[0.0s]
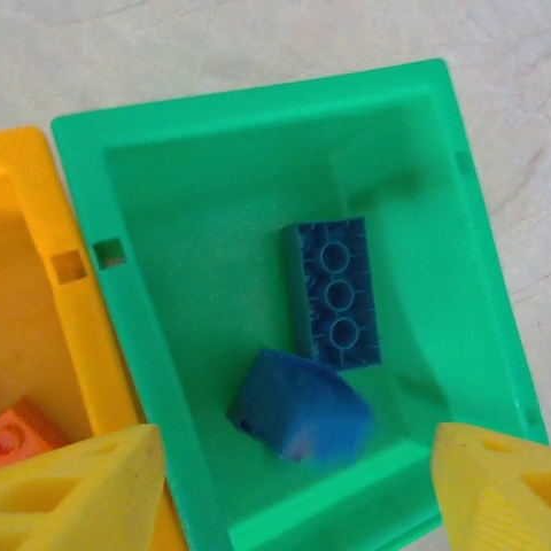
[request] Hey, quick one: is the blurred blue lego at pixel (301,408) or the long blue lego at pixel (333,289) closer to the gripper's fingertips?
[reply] blurred blue lego
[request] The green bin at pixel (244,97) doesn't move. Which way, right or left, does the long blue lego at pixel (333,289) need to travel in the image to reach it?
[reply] left
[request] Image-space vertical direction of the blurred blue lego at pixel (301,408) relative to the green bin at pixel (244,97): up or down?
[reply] down
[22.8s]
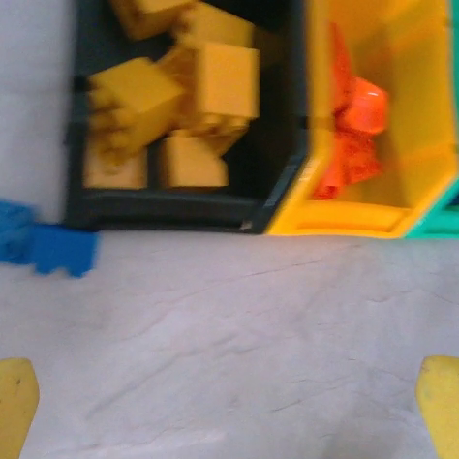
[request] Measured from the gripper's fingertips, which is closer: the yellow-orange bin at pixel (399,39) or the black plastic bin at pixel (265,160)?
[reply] black plastic bin
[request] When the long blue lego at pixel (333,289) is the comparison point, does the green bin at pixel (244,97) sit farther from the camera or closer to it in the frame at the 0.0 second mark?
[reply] closer
